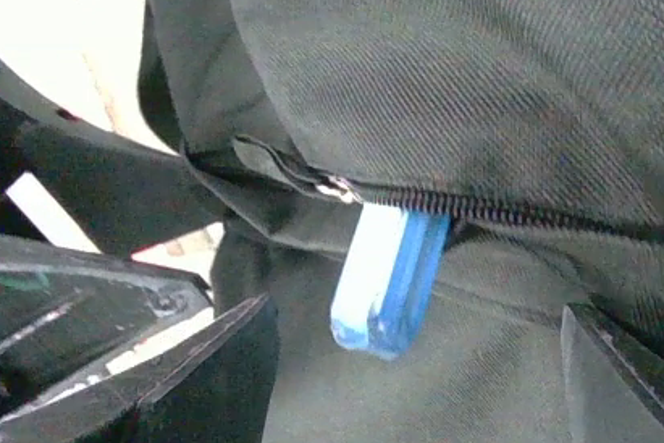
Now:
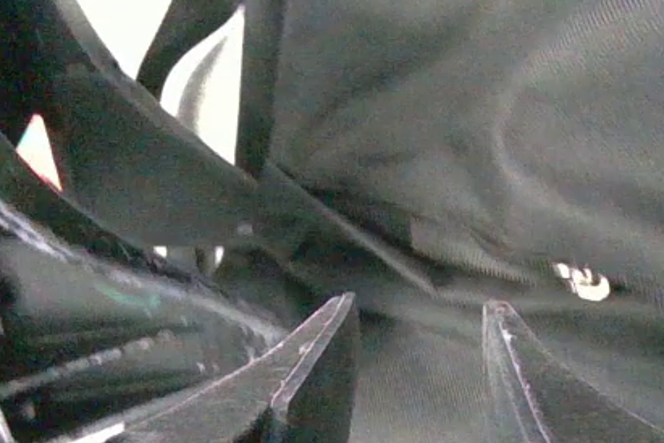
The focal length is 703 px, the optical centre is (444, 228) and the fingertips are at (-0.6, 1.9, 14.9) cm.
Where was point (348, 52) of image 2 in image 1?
[196, 20]
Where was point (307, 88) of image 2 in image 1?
[178, 65]
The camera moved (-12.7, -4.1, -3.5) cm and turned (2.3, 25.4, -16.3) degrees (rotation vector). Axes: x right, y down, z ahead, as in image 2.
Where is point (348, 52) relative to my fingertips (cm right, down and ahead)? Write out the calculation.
Same point in image 1: (196, 20)
Lens distortion: small
With the camera's turn undone = (196, 20) rotated by (-2.3, -25.4, 16.3) degrees = (-143, -135)
Shift in x = -143 - 348 = -491 px
Pixels from centre = -143 - 444 = -587 px
Depth = (focal length * move right - pixels from centre * move ahead) / shift = (703 * (-12.7) - (-587) * (-3.5)) / (-491) = (-8928.1 - 2054.5) / (-491) = -10982.6 / (-491) = 22.4 cm
Right of the camera = (x - centre x) * depth / focal length = (348 - 444) * 22.4 / 703 = -3.1 cm
Down from the camera = (y - centre y) * depth / focal length = (52 - 228) * 22.4 / 703 = -5.6 cm
From the fingertips = (right, down, depth) - fingertips = (-3.1, -5.6, 22.4) - (-0.6, 1.9, 14.9) = (-2.5, -7.5, 7.5) cm
Between the fingers? no
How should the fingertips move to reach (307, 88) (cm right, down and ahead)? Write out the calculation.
Same point in image 1: (178, 65)
Lens distortion: small
With the camera's turn undone = (178, 65) rotated by (-2.3, -25.4, 16.3) degrees = (-192, -94)
Shift in x = -192 - 307 = -499 px
Pixels from centre = -192 - 444 = -636 px
Depth = (focal length * move right - pixels from centre * move ahead) / shift = (703 * (-12.7) - (-636) * (-3.5)) / (-499) = (-8928.1 - 2226) / (-499) = -11154.1 / (-499) = 22.4 cm
Right of the camera = (x - centre x) * depth / focal length = (307 - 444) * 22.4 / 703 = -4.4 cm
Down from the camera = (y - centre y) * depth / focal length = (88 - 228) * 22.4 / 703 = -4.5 cm
From the fingertips = (right, down, depth) - fingertips = (-4.4, -4.5, 22.4) - (-0.6, 1.9, 14.9) = (-3.8, -6.4, 7.5) cm
Between the fingers? no
